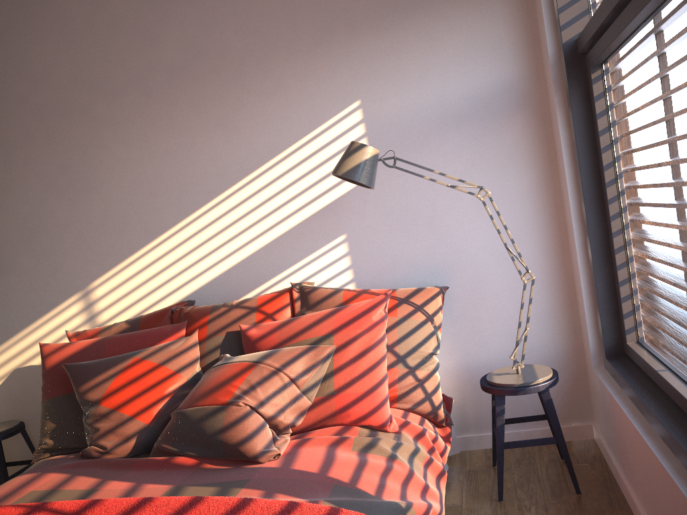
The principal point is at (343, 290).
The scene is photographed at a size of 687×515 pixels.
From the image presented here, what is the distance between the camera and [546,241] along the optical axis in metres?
2.88

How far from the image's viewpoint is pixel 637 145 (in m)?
2.12

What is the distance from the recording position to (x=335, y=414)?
232 cm

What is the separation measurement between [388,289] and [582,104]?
1182 mm

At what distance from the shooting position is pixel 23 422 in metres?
3.47

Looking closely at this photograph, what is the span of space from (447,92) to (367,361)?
139 centimetres

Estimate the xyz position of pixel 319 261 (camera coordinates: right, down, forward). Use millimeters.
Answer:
(-125, -153, 3129)

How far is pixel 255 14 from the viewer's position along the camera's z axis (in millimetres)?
3002

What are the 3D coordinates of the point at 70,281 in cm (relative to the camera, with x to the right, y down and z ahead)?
(-158, -5, 345)

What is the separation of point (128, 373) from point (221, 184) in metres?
1.12

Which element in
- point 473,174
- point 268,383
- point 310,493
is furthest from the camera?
point 473,174

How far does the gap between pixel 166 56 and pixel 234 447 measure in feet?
7.01

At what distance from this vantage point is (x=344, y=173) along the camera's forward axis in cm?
241

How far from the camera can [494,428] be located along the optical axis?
2696 mm

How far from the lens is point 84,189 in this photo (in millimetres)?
3344

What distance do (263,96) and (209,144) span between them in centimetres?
39

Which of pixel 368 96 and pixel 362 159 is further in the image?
pixel 368 96

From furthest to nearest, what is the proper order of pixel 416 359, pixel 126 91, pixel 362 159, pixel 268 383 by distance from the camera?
pixel 126 91
pixel 416 359
pixel 362 159
pixel 268 383

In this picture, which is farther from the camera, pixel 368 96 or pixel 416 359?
pixel 368 96

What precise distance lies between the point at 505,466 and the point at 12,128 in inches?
127

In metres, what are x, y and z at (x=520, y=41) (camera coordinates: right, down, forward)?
(0.82, -1.16, 2.77)

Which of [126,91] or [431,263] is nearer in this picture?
[431,263]

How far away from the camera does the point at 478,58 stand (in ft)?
9.25
